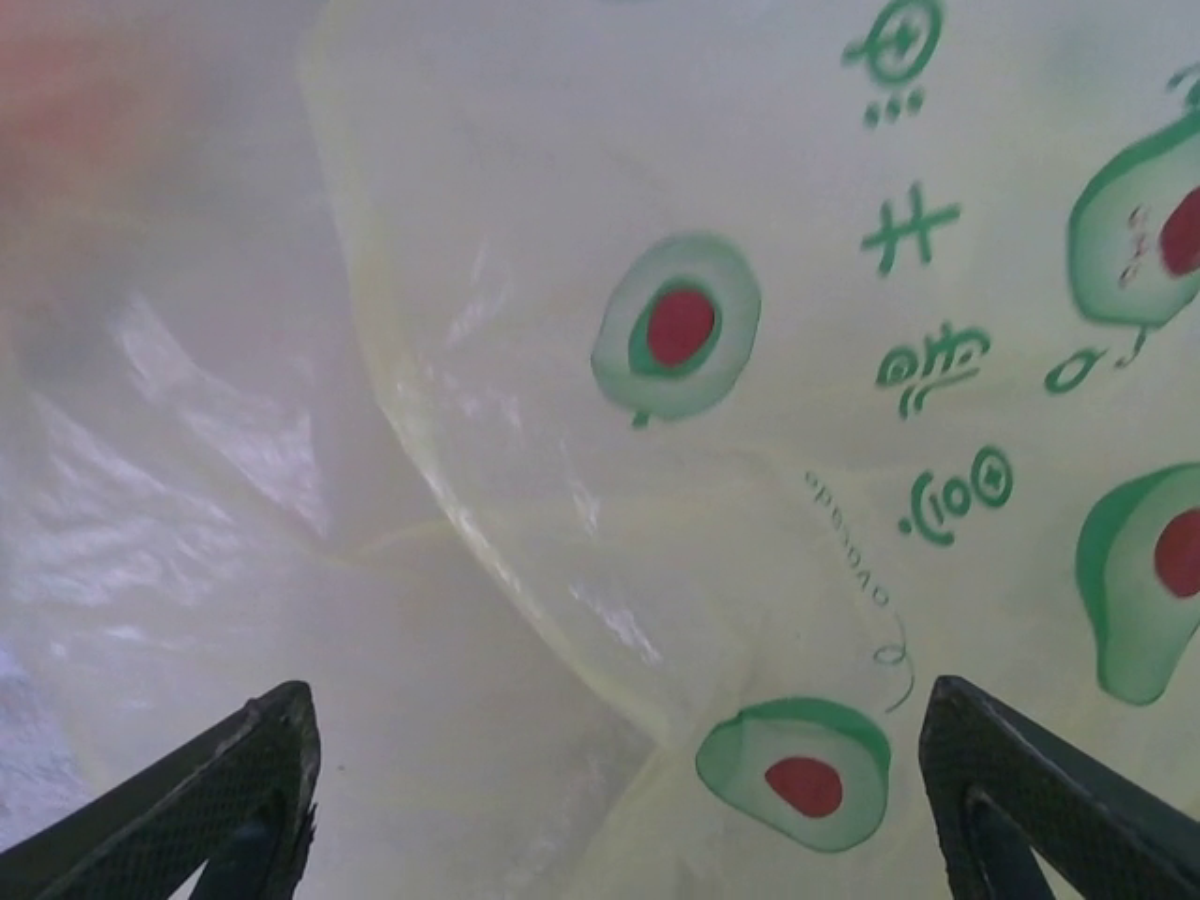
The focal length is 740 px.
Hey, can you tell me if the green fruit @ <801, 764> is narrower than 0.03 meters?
Nope
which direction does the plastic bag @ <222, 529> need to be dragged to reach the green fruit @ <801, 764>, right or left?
right
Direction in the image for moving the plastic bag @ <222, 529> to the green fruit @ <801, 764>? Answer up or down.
down
